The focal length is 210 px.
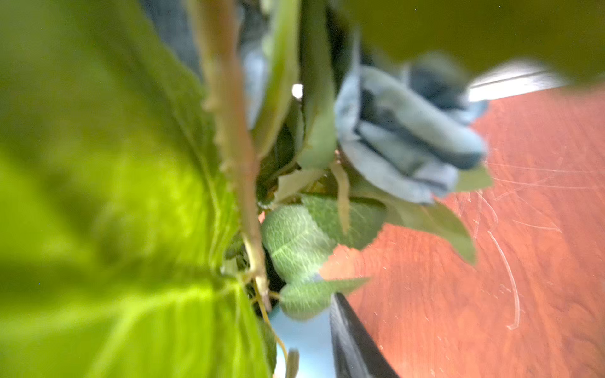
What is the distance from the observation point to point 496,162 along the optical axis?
0.357m

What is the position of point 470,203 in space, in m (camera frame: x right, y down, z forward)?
(0.282, 0.028, 0.332)

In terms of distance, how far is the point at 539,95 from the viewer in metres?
0.405

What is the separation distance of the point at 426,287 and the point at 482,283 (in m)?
0.061

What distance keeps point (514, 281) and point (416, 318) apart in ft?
0.392

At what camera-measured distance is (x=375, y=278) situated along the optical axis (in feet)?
1.051

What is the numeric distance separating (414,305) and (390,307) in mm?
30

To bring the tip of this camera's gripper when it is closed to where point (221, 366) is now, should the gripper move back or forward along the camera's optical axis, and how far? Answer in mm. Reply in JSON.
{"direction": "back", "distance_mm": 37}

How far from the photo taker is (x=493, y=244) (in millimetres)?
284

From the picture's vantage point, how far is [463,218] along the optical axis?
32.2 centimetres

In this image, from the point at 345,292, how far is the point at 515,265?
275mm

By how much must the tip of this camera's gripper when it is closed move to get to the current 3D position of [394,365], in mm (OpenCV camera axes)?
(125, 149, 156)

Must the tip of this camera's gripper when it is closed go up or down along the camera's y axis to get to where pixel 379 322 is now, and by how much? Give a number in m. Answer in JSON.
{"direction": "down", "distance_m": 0.122}

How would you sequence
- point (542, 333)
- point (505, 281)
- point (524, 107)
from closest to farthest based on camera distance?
1. point (542, 333)
2. point (505, 281)
3. point (524, 107)

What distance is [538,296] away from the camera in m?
0.236

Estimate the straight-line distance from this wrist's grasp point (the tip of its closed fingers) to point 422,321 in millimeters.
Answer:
263

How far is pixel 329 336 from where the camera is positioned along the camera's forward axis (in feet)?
0.641

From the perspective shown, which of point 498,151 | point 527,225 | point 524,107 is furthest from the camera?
point 524,107

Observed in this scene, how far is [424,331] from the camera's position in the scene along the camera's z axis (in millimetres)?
258

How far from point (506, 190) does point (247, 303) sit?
0.425 meters

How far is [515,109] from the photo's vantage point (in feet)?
1.338

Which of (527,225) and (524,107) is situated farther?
(524,107)

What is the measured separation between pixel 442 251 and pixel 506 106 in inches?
13.21

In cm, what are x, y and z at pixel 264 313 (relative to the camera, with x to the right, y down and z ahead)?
(-1.3, 5.9, 10.4)

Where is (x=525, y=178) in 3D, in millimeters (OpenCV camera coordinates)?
(355, -9, 321)

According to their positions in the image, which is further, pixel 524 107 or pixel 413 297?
pixel 524 107

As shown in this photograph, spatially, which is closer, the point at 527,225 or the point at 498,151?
the point at 527,225
